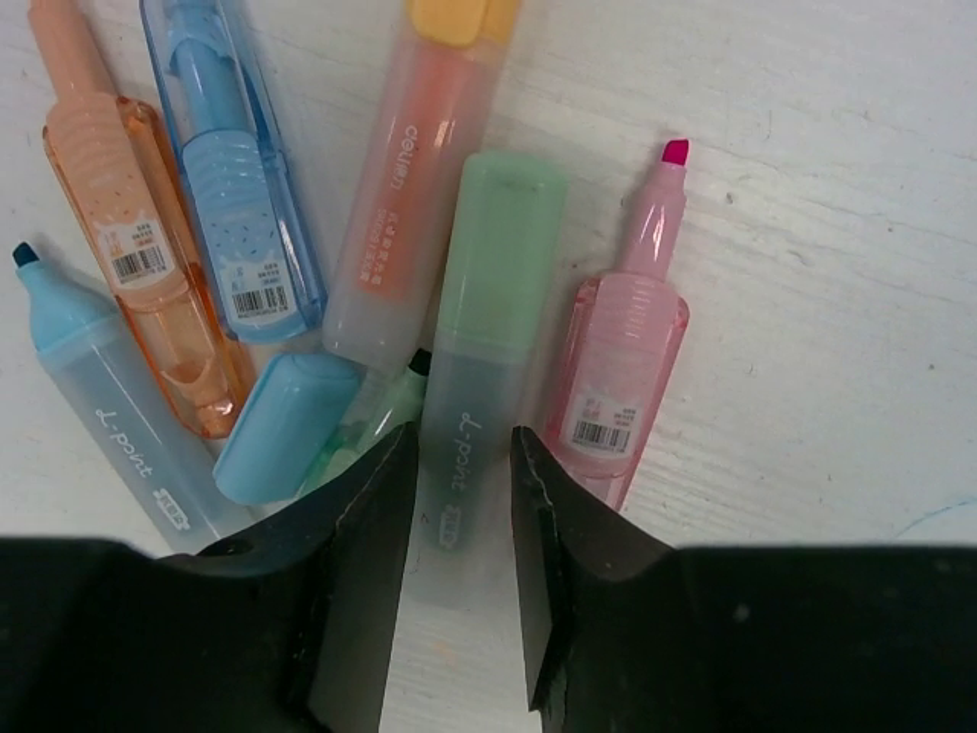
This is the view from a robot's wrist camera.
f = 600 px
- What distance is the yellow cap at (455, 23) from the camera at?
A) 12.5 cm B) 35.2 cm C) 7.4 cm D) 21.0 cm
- A)
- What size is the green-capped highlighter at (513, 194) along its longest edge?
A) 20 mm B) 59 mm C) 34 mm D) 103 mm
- D)
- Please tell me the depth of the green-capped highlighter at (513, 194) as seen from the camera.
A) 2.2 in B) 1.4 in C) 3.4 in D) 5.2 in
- D)
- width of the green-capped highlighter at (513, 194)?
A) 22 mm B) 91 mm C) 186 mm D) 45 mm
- A)
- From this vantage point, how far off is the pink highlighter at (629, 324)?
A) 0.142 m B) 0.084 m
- A)
